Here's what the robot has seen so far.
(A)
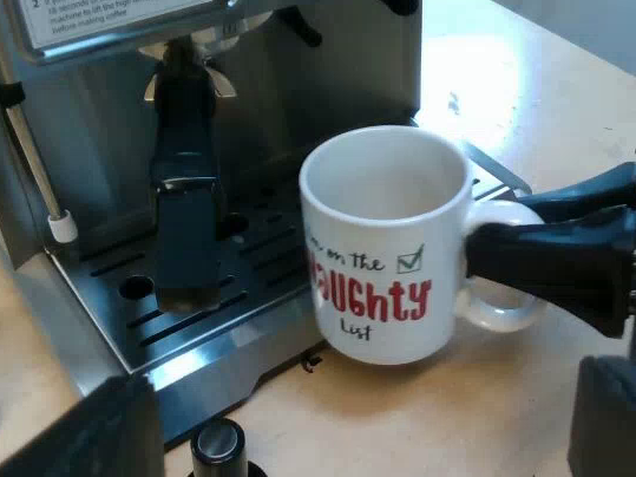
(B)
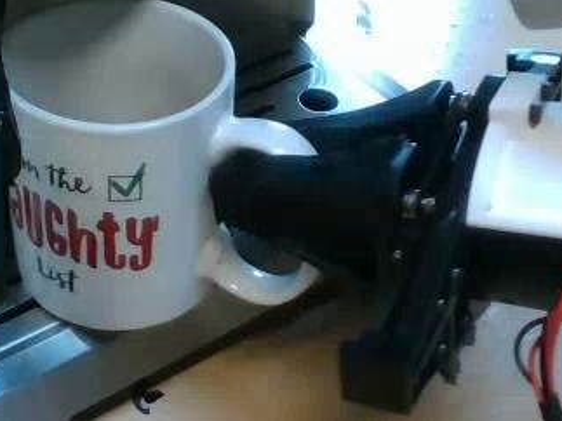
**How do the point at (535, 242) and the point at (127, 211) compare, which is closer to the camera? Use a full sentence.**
From the camera's viewpoint, the closer of the point at (535, 242) and the point at (127, 211) is the point at (535, 242).

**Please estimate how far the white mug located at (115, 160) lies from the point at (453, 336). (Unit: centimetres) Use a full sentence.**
Measured in 3D, the distance from the white mug located at (115, 160) to the point at (453, 336) is 11.5 cm.

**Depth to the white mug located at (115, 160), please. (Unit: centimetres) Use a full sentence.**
The estimated depth of the white mug located at (115, 160) from the camera is 32.5 cm.

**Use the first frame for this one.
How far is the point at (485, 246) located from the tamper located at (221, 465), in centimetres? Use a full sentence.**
As the crow flies, the point at (485, 246) to the tamper located at (221, 465) is 15.2 cm.

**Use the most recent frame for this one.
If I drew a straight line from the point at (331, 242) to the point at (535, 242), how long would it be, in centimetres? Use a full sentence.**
distance from the point at (331, 242) to the point at (535, 242) is roughly 6.2 cm

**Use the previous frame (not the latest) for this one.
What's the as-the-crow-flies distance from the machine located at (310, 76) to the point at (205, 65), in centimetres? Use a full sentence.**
As the crow flies, the machine located at (310, 76) to the point at (205, 65) is 16.0 cm.

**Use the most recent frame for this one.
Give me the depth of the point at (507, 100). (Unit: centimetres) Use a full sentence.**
The distance between the camera and the point at (507, 100) comes out to 30.5 cm.

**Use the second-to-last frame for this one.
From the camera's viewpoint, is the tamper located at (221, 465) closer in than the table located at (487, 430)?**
Yes

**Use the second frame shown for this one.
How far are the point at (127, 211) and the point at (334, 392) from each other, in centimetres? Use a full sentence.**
The real-world distance between the point at (127, 211) and the point at (334, 392) is approximately 15.1 cm.

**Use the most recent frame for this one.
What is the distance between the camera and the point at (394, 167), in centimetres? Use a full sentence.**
The estimated depth of the point at (394, 167) from the camera is 31.4 cm.

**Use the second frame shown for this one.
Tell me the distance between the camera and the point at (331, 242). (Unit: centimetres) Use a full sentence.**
The point at (331, 242) sits 32.5 cm from the camera.

